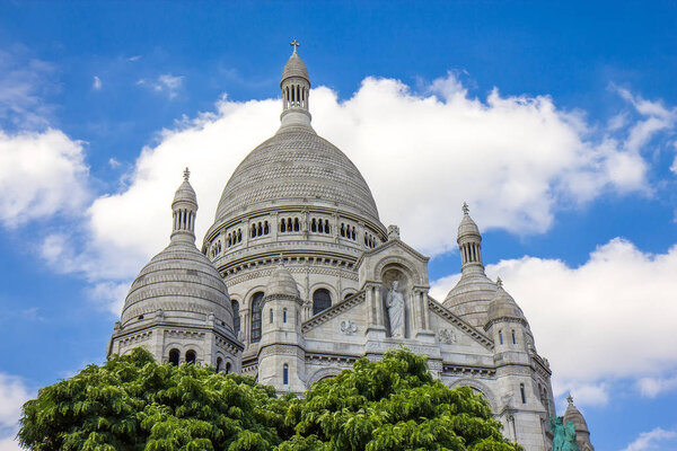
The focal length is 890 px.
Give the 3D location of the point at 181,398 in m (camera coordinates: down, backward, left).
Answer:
(5.24, -27.06, 4.76)

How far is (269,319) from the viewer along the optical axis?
135ft

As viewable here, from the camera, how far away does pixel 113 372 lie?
27.9m

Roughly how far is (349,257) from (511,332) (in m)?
16.5

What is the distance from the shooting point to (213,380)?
94.7 ft

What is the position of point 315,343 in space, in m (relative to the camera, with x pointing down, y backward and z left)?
(5.49, -41.59, 1.08)

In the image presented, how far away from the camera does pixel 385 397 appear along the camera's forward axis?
29.3 meters

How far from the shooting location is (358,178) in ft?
216

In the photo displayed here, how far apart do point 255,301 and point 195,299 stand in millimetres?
10338

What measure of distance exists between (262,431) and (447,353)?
56.8ft

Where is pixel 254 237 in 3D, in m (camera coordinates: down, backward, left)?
(0.79, -59.62, 5.61)

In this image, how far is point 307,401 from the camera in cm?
2942

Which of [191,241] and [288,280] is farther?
[191,241]

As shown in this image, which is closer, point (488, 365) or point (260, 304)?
point (488, 365)

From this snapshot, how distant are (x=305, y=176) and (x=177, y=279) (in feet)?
57.8

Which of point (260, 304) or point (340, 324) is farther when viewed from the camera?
point (260, 304)

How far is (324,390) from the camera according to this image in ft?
96.7

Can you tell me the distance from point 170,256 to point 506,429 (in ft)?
65.9

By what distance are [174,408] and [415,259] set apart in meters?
20.3

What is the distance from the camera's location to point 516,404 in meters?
41.4

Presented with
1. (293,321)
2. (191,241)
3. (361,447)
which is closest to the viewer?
(361,447)

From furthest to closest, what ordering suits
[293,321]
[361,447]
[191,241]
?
1. [191,241]
2. [293,321]
3. [361,447]

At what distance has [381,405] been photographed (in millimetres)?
27969
